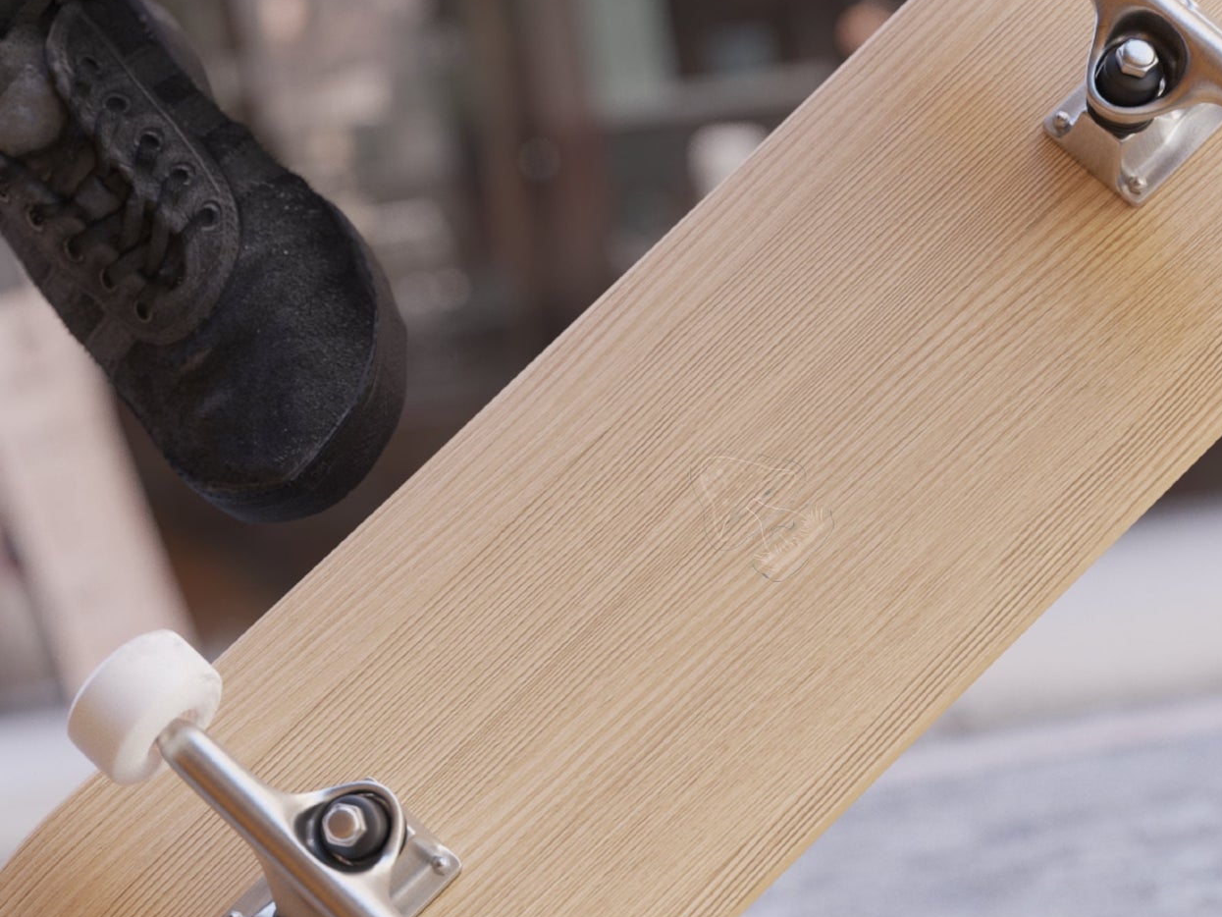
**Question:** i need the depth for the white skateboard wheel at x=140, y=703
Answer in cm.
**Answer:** 90 cm from the camera.

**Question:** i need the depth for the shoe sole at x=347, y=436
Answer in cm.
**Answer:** 104 cm from the camera.

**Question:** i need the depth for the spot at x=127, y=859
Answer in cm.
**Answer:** 100 cm from the camera.

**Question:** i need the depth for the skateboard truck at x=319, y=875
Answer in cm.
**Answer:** 90 cm from the camera.

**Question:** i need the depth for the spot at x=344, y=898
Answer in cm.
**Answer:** 90 cm from the camera.

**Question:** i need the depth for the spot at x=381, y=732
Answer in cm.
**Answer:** 100 cm from the camera.

